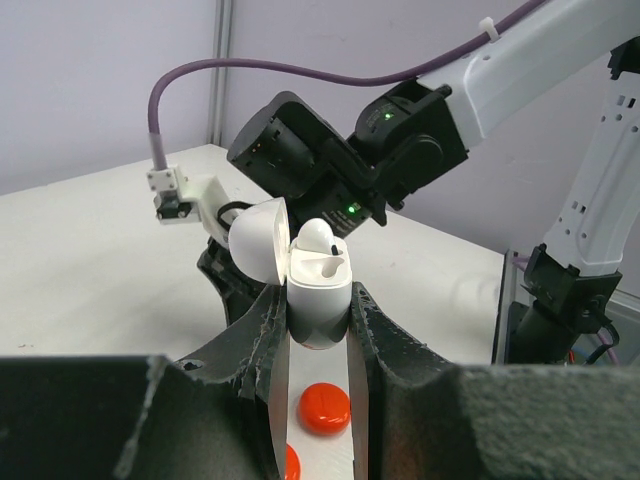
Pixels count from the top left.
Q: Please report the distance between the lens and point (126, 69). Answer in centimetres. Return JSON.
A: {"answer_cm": 69.4}
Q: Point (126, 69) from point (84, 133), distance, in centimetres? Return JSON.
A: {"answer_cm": 13.8}
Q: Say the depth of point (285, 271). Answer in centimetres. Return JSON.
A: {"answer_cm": 12.7}
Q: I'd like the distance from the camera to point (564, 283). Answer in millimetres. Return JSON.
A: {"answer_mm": 424}
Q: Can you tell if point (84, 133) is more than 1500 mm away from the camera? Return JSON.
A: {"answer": false}
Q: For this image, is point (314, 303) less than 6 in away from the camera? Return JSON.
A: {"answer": true}
